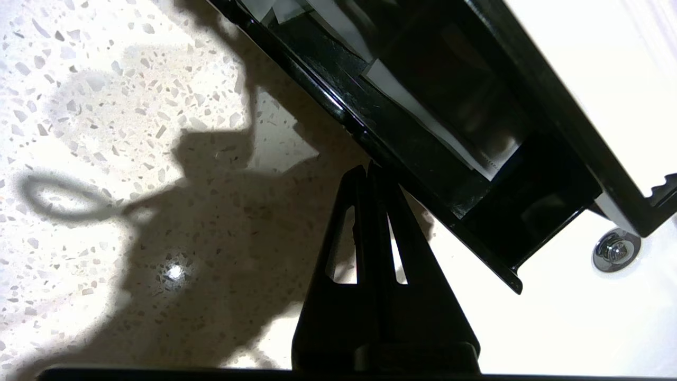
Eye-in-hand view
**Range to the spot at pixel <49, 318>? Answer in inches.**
about 6.5 in

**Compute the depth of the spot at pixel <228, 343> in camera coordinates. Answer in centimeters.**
about 18.4 cm

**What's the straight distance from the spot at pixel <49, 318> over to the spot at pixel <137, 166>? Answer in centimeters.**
about 9.0 cm

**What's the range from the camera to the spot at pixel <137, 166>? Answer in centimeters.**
about 14.7 cm

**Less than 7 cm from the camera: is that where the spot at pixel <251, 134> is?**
no

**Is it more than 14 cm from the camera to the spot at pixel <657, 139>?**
no

